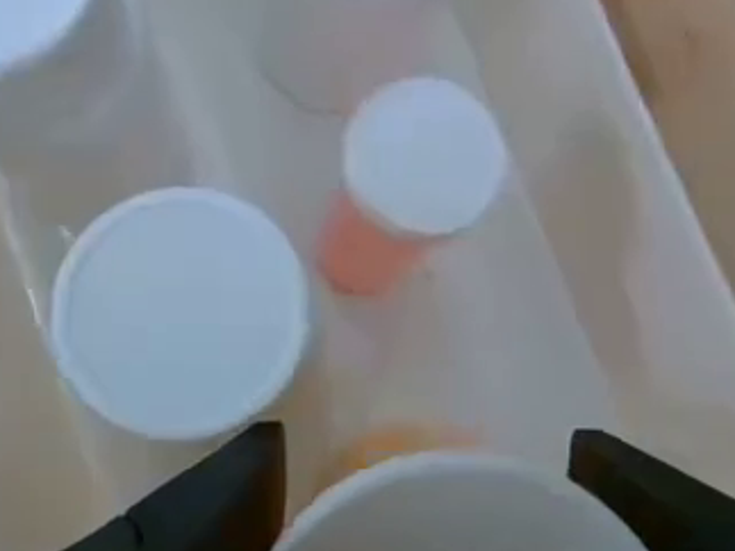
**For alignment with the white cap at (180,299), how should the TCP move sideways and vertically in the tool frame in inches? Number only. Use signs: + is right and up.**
[-1.4, 1.0]

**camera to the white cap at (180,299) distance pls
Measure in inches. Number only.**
4.0

